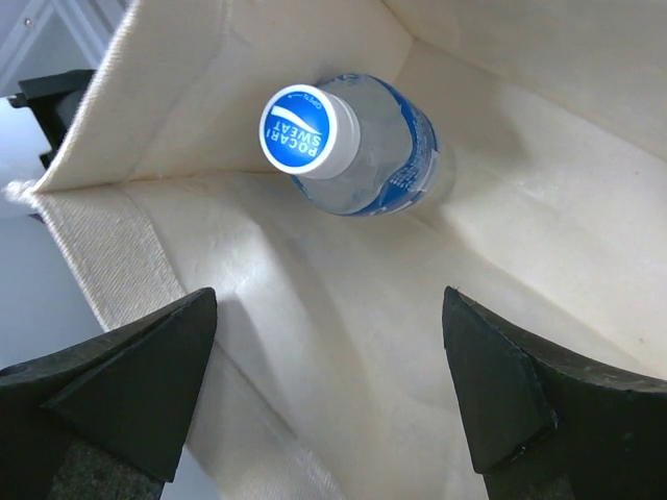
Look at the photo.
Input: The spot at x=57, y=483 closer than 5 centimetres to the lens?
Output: no
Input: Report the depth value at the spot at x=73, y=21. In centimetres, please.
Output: 45.0 centimetres
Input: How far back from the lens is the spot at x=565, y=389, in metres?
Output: 0.065 metres
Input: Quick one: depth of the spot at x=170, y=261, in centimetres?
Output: 14.2 centimetres
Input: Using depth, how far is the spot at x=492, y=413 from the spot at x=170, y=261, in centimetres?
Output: 11.1 centimetres
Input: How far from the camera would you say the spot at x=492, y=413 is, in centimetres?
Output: 9.7 centimetres
